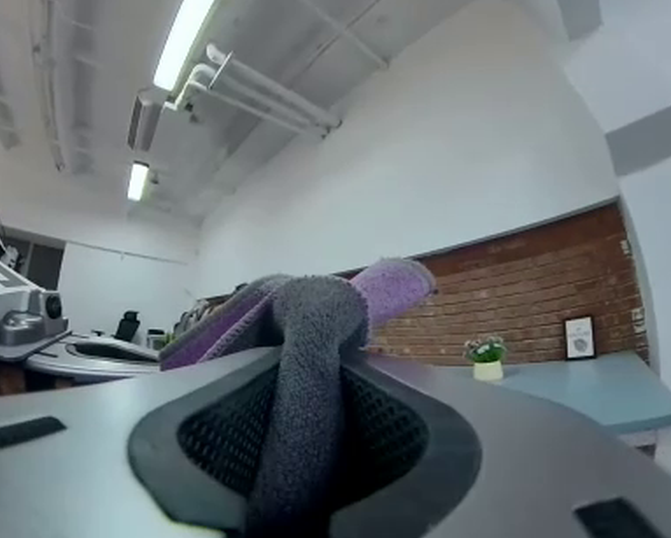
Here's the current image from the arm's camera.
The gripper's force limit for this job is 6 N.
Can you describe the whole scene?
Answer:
A wide-angle view looks up into a white-walled room with ceiling lights and pipes. In front, grey and purple fabric is held over a dark mesh-like opening in a grey device. Behind it are a brick section of wall, a counter with a flower pot and a frame, and some equipment on the left.
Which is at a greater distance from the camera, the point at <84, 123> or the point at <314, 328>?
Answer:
point at <84, 123>
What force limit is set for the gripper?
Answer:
The gripper's force limit is set to 6 N.
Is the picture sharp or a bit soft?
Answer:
The picture is a bit soft, with fine details looking slightly blurred.
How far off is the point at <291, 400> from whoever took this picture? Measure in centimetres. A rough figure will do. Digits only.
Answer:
9
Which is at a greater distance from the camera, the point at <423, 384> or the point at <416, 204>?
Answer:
point at <416, 204>
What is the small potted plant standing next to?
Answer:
It is next to a framed picture leaning against the brick wall.
